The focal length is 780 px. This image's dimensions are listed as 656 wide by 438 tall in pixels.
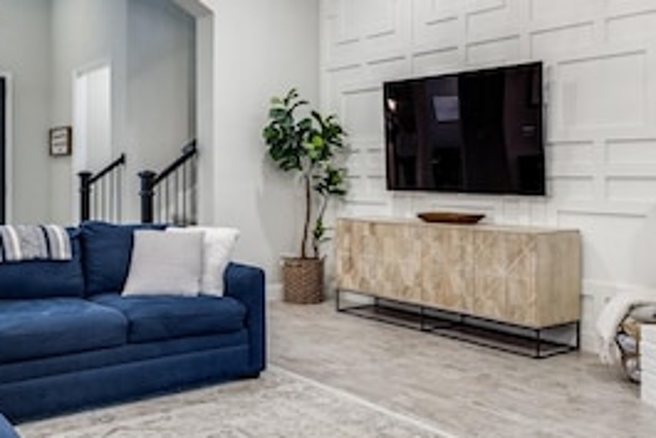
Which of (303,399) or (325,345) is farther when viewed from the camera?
(325,345)

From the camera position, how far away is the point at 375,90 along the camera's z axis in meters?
6.24

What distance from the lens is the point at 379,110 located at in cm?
617

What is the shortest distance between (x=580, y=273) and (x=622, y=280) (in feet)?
0.97

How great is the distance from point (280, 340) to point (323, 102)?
2.47m

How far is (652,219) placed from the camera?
4.32 metres

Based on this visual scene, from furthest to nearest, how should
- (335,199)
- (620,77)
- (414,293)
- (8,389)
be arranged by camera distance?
(335,199), (414,293), (620,77), (8,389)

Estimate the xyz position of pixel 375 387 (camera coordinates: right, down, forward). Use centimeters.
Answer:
(24, 83, 395)

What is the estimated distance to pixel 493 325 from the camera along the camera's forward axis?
5.39m

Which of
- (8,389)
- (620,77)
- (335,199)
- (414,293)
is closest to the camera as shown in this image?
(8,389)

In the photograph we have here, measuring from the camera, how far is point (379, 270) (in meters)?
5.63

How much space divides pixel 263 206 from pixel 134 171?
1.58 metres

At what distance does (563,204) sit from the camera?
4837 mm

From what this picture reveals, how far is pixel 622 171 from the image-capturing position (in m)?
4.46

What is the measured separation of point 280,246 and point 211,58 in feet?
5.47

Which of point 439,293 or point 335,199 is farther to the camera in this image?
point 335,199

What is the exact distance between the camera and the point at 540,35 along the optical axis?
4.90 m

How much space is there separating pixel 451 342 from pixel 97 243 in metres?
2.26

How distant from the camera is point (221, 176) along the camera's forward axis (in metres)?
6.30

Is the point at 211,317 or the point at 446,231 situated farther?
the point at 446,231

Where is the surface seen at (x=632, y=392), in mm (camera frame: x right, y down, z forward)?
(1475, 830, 3810)

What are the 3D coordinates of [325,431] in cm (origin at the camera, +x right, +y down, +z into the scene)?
(-1, 87, 327)

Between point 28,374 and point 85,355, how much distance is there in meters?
0.25
